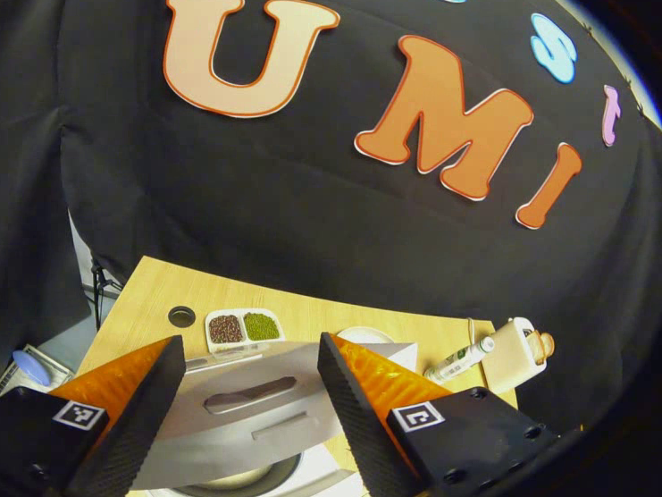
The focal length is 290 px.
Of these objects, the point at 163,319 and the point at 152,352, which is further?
the point at 163,319

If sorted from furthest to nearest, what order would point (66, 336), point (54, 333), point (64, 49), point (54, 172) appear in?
point (66, 336)
point (54, 333)
point (54, 172)
point (64, 49)

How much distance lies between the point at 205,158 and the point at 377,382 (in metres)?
0.582

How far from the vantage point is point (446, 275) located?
0.799 m

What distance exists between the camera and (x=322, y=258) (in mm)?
738

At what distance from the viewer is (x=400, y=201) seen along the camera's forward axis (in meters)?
0.626

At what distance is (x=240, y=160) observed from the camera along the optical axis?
0.543m

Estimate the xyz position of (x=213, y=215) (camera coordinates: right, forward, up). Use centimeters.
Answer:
(-27.9, 63.9, 8.8)

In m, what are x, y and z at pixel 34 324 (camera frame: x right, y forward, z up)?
(-0.978, 0.551, -0.352)

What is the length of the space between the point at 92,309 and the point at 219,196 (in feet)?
3.375

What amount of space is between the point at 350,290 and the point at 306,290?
0.127 meters

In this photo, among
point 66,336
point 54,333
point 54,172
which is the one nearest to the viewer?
point 54,172

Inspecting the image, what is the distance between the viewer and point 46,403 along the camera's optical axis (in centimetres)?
4.4

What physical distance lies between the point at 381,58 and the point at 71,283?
1.234 metres

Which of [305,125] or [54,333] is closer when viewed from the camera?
[305,125]

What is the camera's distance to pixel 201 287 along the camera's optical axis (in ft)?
1.926

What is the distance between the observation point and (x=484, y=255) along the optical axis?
753 mm

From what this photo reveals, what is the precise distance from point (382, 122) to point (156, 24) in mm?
513

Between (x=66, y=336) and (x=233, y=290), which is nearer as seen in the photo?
(x=233, y=290)

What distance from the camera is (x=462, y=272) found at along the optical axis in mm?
793

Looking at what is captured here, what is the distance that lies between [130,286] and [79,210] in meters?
0.421

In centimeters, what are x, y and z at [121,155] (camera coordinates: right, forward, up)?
(-49.0, 51.2, 25.5)

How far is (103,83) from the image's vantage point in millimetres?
377
